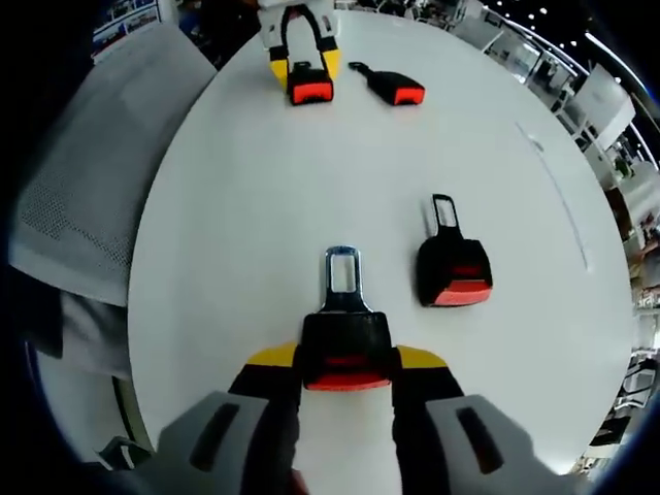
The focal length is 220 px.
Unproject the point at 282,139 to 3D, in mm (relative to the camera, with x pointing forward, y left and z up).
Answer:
(187, 53, 109)

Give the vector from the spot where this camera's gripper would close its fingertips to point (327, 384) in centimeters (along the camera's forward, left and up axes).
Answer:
(-2.5, 0.9, -0.8)

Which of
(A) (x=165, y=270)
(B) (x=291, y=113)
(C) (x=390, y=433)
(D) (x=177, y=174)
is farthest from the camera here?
(B) (x=291, y=113)

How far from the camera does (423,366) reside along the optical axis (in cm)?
8.2

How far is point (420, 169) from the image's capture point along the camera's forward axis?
0.599ft

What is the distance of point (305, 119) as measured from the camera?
20.1 cm

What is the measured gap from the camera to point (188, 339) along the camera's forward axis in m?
0.12

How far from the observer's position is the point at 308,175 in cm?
17.2

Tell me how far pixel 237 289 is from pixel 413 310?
0.394ft

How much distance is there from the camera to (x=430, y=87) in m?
0.26

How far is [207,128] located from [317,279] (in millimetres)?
225

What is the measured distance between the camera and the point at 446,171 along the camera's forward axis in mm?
185

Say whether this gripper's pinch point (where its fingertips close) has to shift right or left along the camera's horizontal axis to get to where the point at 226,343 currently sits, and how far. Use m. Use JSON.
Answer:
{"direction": "left", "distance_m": 0.078}

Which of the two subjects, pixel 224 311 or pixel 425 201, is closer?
pixel 224 311

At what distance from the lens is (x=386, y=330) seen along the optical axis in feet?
0.39

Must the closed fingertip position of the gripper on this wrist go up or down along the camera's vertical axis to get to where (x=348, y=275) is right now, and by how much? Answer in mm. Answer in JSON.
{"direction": "up", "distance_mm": 46}

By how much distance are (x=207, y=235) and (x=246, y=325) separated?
0.08 meters

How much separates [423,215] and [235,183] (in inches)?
6.28

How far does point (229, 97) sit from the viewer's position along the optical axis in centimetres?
22.2

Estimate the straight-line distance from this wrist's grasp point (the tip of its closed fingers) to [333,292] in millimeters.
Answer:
39

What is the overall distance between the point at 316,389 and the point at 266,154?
190 mm

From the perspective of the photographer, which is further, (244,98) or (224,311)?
(244,98)

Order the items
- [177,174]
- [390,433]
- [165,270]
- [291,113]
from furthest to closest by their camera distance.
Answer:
[291,113] > [177,174] > [165,270] > [390,433]

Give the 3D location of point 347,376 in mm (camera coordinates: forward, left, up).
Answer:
(101, -5, -65)

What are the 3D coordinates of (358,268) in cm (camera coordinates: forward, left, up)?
(14.4, -1.4, -1.1)

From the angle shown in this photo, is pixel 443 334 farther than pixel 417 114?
No

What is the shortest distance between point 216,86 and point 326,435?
0.46 meters
